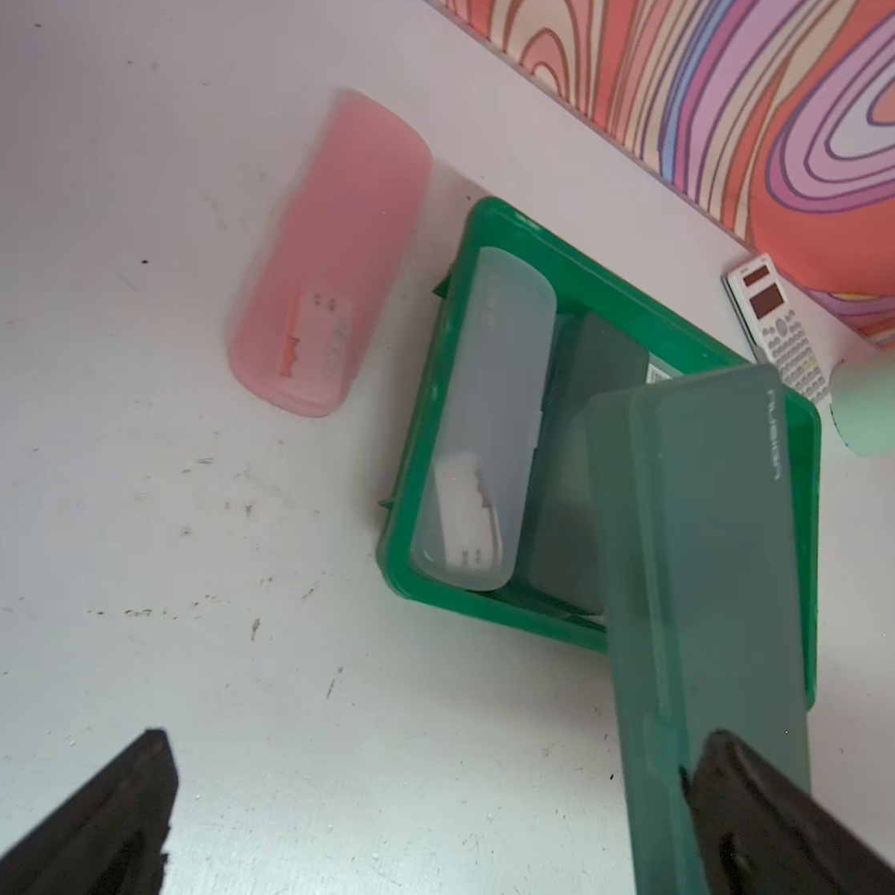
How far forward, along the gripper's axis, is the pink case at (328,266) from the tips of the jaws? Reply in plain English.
Around 293 millimetres to go.
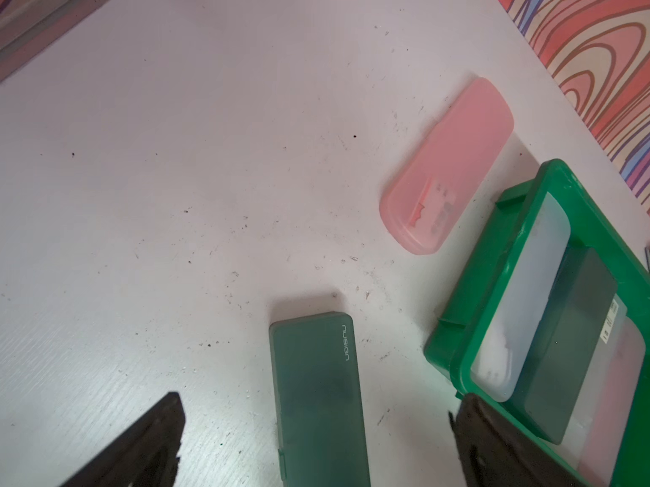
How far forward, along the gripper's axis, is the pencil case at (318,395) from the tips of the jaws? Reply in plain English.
Around 88 millimetres to go.
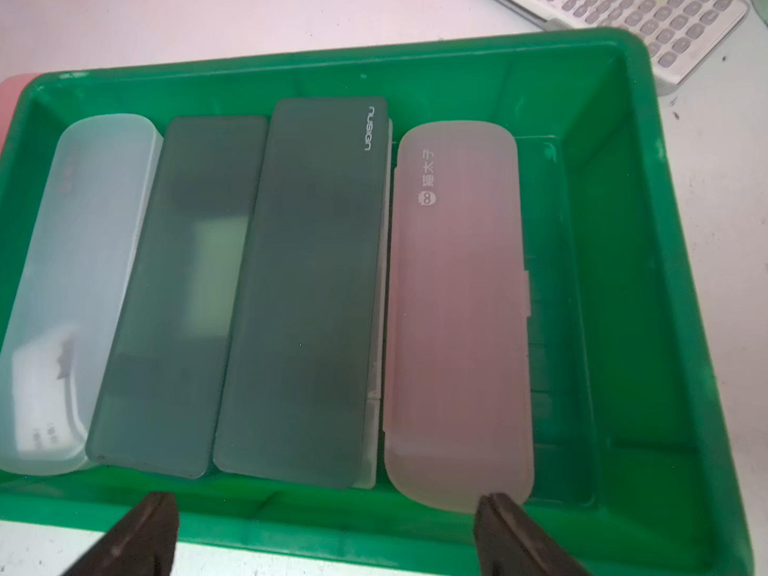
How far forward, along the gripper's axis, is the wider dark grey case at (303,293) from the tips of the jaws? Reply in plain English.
Around 115 millimetres to go.
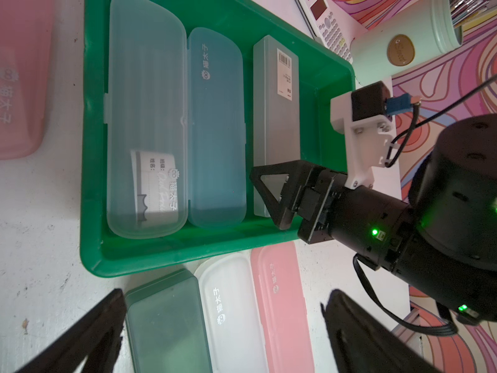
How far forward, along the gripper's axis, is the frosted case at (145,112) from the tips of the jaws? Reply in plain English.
Around 136 millimetres to go.
